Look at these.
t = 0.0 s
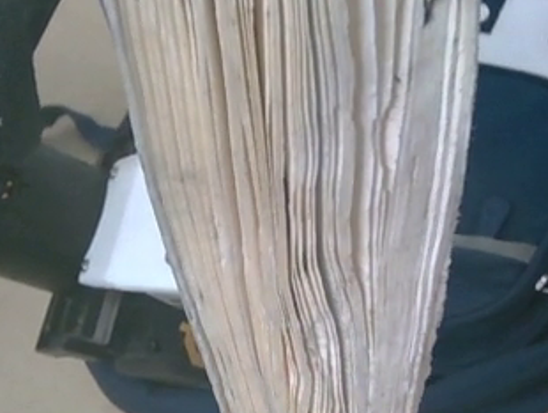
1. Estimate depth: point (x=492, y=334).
0.299 metres
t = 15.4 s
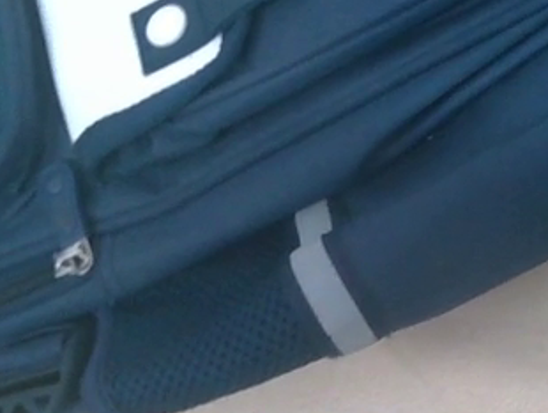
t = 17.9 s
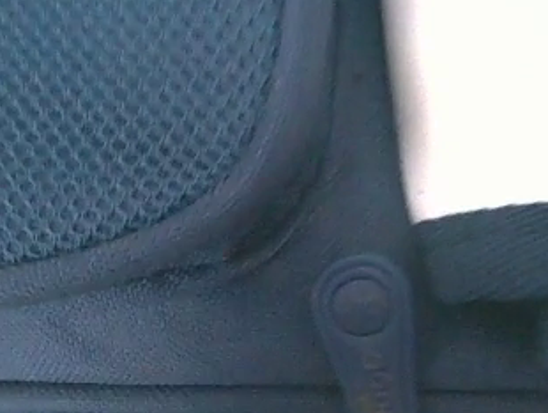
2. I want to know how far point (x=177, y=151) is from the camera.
0.089 metres
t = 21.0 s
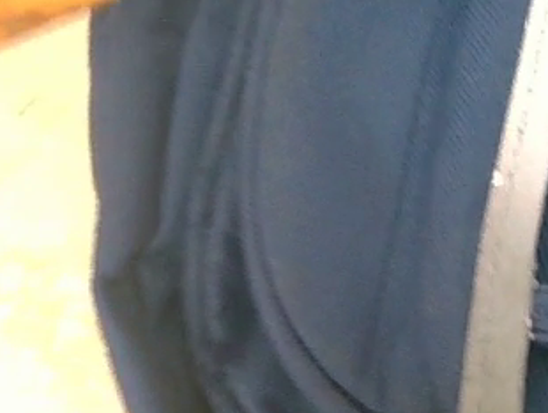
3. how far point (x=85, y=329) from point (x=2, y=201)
0.068 metres
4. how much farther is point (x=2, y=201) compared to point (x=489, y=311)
0.168 metres
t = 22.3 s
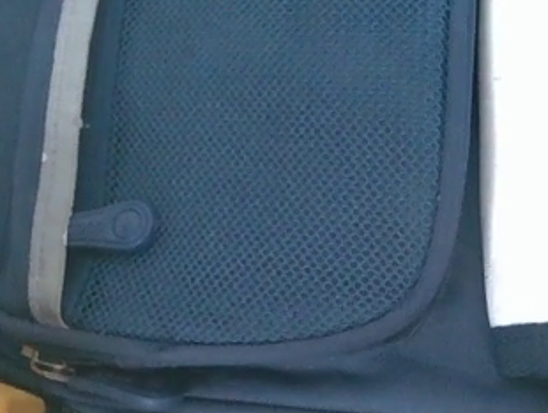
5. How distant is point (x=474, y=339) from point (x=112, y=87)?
0.121 metres
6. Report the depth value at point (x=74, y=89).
0.205 metres
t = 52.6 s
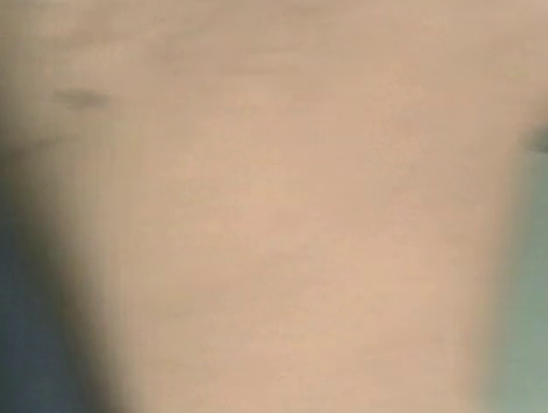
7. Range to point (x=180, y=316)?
0.213 metres
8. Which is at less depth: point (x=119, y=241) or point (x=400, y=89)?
point (x=400, y=89)
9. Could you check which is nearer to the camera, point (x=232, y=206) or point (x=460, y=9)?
point (x=460, y=9)
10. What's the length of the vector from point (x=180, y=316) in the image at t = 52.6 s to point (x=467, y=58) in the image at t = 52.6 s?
0.112 metres
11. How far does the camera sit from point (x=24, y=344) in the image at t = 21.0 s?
0.249 metres
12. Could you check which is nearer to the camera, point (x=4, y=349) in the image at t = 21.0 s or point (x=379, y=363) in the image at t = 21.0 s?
point (x=379, y=363) in the image at t = 21.0 s
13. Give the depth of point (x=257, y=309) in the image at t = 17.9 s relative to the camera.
0.102 metres
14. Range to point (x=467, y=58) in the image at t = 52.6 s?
0.167 metres
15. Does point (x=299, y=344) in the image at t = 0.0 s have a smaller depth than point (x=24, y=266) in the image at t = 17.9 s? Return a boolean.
true
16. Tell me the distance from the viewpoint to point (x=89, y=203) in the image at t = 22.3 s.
0.197 metres
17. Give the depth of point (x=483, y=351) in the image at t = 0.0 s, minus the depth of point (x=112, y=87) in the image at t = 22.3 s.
0.097 metres
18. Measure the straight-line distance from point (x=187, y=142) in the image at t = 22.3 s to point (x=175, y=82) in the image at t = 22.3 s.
0.018 metres
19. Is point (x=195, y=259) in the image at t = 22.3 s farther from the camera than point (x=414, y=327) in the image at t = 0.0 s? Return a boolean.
true
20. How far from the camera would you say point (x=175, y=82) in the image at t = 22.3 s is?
0.194 metres
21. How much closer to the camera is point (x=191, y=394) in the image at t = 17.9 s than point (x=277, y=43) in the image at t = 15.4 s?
0.099 metres
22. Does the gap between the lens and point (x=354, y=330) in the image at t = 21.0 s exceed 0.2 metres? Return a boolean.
false
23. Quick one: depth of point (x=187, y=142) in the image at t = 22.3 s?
0.187 metres
